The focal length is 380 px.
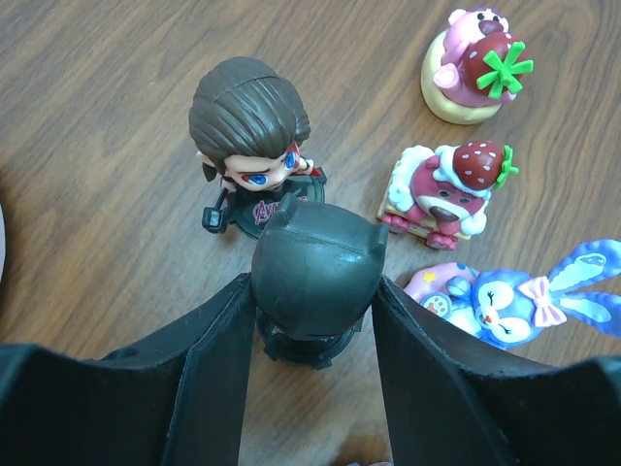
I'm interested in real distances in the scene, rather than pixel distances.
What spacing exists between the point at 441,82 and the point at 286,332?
0.16m

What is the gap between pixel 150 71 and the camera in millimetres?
223

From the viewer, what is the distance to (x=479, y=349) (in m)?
0.08

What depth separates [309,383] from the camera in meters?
0.20

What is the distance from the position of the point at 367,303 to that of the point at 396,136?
0.14 metres

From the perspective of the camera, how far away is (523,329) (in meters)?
0.17

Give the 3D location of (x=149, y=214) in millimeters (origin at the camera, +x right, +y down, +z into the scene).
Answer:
(-92, -14, 208)

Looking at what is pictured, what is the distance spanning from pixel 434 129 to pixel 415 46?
0.06 metres

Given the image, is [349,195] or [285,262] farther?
[349,195]

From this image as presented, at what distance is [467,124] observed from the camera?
237 millimetres

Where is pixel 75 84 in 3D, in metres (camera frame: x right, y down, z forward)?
(-0.140, -0.089, 0.217)

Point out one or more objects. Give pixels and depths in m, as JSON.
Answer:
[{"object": "blue rabbit toy", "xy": [523, 302], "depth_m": 0.167}]

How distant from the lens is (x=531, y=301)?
166 millimetres

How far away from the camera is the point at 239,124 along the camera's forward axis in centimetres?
12.6

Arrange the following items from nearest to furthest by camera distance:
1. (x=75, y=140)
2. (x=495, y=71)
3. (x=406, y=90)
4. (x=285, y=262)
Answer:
(x=285, y=262)
(x=495, y=71)
(x=75, y=140)
(x=406, y=90)

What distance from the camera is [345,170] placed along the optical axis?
223mm

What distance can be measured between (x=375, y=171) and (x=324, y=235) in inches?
4.58
